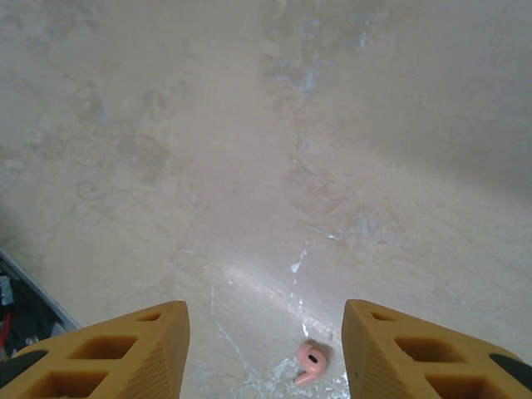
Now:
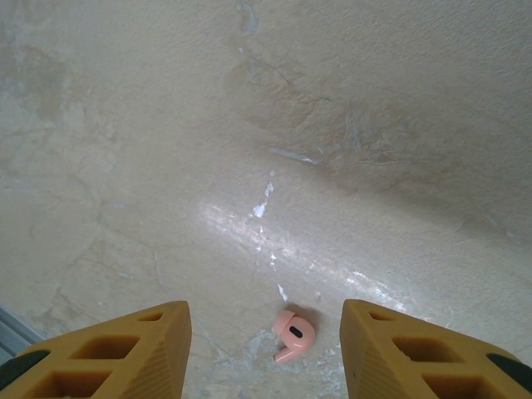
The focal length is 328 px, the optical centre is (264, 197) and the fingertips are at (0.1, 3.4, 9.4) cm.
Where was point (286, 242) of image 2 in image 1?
[311, 292]
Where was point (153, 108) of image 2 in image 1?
[229, 188]
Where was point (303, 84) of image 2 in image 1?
[333, 188]
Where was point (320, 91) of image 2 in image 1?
[344, 194]
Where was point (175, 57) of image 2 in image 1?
[250, 159]
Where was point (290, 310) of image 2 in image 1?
[309, 343]
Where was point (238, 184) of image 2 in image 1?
[281, 247]
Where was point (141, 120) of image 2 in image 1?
[219, 195]
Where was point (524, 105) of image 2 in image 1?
[468, 220]
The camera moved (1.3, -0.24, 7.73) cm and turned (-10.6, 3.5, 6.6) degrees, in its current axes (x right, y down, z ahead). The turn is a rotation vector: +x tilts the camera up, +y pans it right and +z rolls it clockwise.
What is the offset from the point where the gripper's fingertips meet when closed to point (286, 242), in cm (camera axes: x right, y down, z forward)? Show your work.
In image 1: (311, 292)
Lens distortion: small
Corrected for the turn = (311, 292) rotated by (10.6, -3.5, -6.6) degrees = (296, 224)
Disparity in y = 224 - 242 = -18 px
Pixels from centre = 224 - 197 = 27 px
Depth = (focal length * move down - pixels from centre * move ahead) / disparity = (328 * (-0.24) - 27 * 7.73) / (-18) = (-78.72 - 208.71) / (-18) = -287.43 / (-18) = 16.0 cm
Right of the camera = (x - centre x) * depth / focal length = (286 - 264) * 16.0 / 328 = 1.1 cm
Down from the camera = (y - centre y) * depth / focal length = (242 - 197) * 16.0 / 328 = 2.2 cm
Offset = (right, down, depth) - fingertips = (1.1, 2.2, 16.0) - (0.1, 3.4, 9.4) = (1.0, -1.2, 6.6) cm
Between the fingers? no
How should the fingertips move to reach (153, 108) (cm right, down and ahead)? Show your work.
In image 1: (229, 188)
Lens distortion: small
Corrected for the turn = (229, 188) rotated by (10.6, -3.5, -6.6) degrees = (203, 131)
Disparity in x = 203 - 153 = 50 px
Pixels from centre = 203 - 264 = -61 px
Depth = (focal length * move right - pixels from centre * move ahead) / disparity = (328 * 1.3 - (-61) * 7.73) / 50 = (426.4 - (-471.53)) / 50 = 897.93 / 50 = 18.0 cm
Right of the camera = (x - centre x) * depth / focal length = (153 - 264) * 18.0 / 328 = -6.1 cm
Down from the camera = (y - centre y) * depth / focal length = (108 - 197) * 18.0 / 328 = -4.9 cm
Offset = (right, down, depth) - fingertips = (-6.1, -4.9, 18.0) - (0.1, 3.4, 9.4) = (-6.2, -8.3, 8.6) cm
Between the fingers? no
